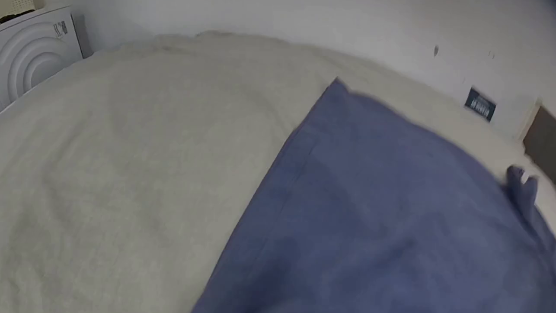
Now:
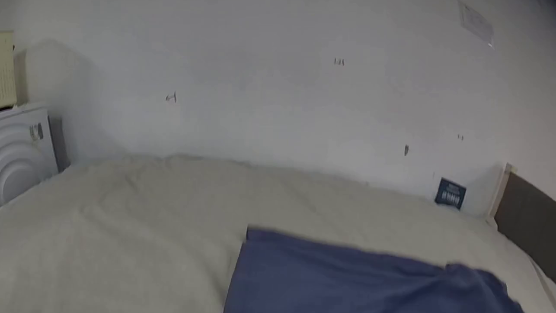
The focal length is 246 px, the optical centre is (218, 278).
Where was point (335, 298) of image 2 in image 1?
[357, 98]
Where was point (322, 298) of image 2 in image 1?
[345, 95]
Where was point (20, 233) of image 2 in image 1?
[62, 87]
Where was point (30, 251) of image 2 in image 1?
[75, 90]
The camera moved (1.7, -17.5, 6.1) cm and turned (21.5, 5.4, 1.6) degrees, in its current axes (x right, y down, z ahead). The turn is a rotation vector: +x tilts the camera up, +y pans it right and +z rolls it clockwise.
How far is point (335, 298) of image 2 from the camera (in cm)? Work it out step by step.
Match in image 1: (357, 98)
Lens distortion: too large to triangulate
Depth by eye ~ 28.8 cm
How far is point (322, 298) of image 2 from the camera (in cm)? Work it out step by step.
Match in image 1: (345, 95)
Lens distortion: too large to triangulate
Depth by eye ~ 29.0 cm
